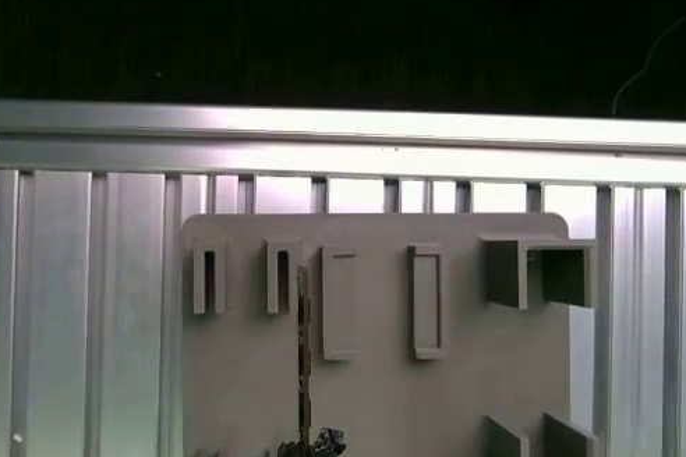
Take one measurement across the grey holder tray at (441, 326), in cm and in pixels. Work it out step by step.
Real size ≈ 20.6 cm
Edges: (183, 379), (568, 379)
Size in pixels = 568 - 183 = 385 px
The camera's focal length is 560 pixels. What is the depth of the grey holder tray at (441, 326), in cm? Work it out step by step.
Distance from the camera = focal length × real size / size in pixels = 560 × 20.6 / 385 = 30.0 cm
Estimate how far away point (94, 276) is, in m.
0.295
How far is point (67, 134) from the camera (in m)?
0.296
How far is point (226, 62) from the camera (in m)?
1.084
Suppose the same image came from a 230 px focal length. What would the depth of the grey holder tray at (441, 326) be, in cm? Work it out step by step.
Distance from the camera = focal length × real size / size in pixels = 230 × 20.6 / 385 = 12.3 cm
